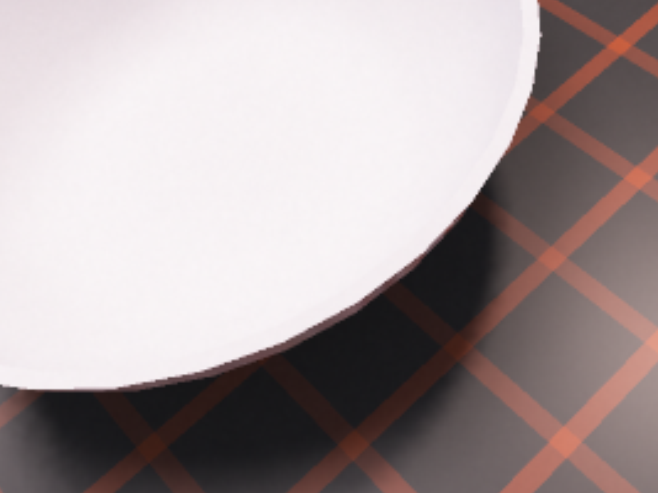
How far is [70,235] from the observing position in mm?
210

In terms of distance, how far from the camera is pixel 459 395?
18.0 centimetres

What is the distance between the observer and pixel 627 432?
17.0 cm

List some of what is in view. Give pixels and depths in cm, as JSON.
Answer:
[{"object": "bowl", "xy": [158, 102], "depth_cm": 22.7}]

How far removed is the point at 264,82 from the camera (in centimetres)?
22.5
